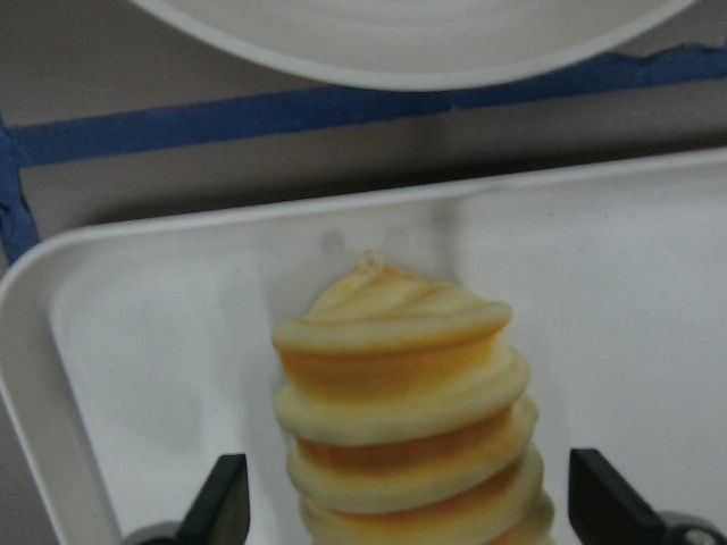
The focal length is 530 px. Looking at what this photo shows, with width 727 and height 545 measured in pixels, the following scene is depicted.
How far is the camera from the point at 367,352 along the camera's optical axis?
0.371ft

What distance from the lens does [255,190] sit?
0.138m

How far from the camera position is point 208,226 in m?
0.137

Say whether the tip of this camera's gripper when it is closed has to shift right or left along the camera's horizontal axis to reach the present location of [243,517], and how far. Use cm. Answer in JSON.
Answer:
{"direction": "left", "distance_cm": 4.5}

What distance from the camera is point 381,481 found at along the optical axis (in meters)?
0.117

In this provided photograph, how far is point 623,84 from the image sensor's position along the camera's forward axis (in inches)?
5.30

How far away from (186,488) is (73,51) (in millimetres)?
127

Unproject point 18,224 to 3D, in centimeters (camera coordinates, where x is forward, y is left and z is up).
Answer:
(13.7, 9.2, 1.2)

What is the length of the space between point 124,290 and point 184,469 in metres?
0.060

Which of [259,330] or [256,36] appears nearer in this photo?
[256,36]

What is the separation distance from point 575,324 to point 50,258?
14.3 centimetres

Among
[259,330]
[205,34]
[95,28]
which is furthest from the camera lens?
[259,330]

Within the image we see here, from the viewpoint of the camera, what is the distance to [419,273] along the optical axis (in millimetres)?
146

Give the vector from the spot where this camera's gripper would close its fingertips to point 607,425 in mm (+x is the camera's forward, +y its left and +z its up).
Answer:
(5, -64, 11)

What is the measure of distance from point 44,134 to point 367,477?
11.5 centimetres

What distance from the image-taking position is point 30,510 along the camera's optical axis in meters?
0.165

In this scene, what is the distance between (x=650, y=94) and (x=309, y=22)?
0.292ft

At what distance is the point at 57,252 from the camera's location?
0.427 ft

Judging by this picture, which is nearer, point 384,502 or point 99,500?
point 384,502

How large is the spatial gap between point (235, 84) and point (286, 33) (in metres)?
0.026

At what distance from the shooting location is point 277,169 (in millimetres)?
137

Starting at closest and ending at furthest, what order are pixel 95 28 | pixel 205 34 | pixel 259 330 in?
pixel 205 34 → pixel 95 28 → pixel 259 330

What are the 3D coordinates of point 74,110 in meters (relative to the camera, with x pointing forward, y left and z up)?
(0.129, 0.073, 0.039)

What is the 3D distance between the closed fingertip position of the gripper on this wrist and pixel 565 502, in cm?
5.8

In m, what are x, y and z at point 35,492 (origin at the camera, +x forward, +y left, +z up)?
(0.163, 0.105, -0.070)

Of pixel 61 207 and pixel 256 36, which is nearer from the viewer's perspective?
pixel 256 36

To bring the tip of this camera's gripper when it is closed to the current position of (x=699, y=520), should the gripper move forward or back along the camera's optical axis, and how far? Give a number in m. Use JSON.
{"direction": "forward", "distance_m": 0.020}
